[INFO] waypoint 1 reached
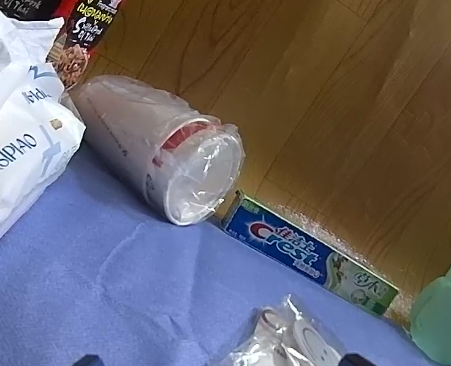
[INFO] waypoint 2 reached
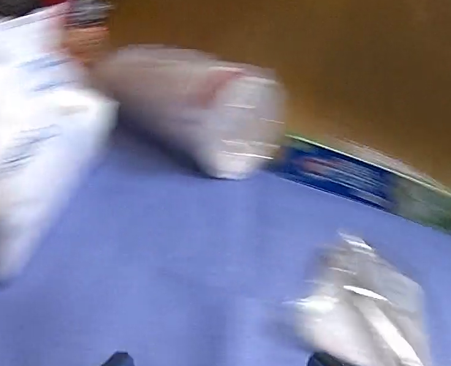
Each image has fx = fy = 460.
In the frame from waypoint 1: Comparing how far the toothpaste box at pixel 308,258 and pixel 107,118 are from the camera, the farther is the toothpaste box at pixel 308,258.
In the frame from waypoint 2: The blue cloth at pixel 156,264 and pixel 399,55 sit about 34.8 centimeters from each other.
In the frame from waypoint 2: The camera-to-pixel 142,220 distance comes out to 24.9 centimeters.
